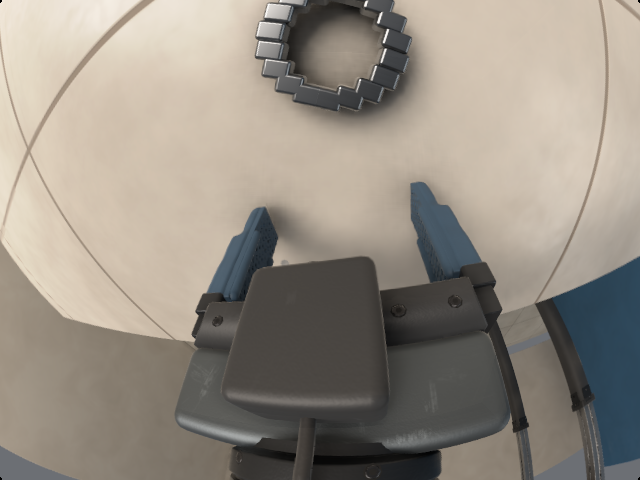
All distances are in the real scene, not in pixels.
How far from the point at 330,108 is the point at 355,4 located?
5.8 cm

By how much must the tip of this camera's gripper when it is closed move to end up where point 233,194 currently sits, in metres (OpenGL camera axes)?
(-0.075, 0.014, -0.006)

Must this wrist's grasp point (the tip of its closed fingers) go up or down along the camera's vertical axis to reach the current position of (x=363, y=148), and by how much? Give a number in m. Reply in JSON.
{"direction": "up", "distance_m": 0.037}

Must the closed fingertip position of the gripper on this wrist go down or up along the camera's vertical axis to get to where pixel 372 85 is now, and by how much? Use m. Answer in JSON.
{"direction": "up", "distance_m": 0.054}

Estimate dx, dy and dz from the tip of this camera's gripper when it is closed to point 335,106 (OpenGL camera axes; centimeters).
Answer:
(-0.5, 4.6, 5.3)

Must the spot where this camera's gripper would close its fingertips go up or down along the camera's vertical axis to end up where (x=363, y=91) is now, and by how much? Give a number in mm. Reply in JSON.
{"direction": "up", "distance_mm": 52}

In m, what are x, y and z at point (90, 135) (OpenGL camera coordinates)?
(-0.198, 0.090, -0.124)

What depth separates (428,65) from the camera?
100mm

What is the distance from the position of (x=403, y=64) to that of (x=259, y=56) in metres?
0.07

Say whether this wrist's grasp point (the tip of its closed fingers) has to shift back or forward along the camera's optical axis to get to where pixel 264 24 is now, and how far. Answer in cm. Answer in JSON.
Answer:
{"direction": "back", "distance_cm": 8.0}

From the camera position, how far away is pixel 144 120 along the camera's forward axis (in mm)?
124

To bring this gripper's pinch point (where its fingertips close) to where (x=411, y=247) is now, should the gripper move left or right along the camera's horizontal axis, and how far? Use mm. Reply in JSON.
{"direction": "right", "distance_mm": 62}

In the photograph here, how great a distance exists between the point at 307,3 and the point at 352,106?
2.26 inches

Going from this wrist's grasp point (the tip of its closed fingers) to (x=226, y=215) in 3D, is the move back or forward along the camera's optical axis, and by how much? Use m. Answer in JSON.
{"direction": "forward", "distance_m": 0.019}

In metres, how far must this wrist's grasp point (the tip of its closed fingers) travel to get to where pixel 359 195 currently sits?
0.02

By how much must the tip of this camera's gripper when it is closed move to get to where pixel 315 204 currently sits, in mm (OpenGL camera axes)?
(-16, 6, -9)

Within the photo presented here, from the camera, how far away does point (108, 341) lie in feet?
4.45

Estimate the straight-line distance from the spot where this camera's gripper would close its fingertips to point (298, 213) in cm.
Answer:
3.2

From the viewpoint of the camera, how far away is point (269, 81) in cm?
11.3

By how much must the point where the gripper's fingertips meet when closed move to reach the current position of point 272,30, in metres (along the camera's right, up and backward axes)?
(-0.035, 0.077, 0.077)
